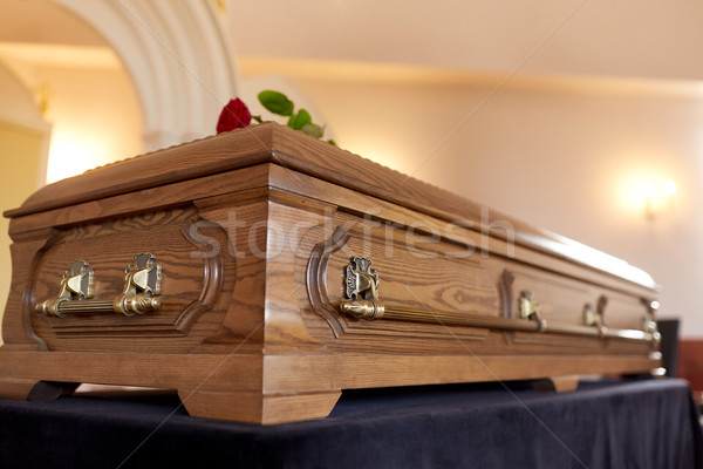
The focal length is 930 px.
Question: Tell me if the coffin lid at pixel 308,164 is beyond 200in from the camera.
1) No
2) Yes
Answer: 1

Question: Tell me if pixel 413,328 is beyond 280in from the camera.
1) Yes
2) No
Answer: 2

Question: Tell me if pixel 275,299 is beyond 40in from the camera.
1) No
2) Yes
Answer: 2

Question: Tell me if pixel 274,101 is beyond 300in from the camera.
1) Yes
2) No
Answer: 2

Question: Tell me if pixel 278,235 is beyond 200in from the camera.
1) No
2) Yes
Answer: 1

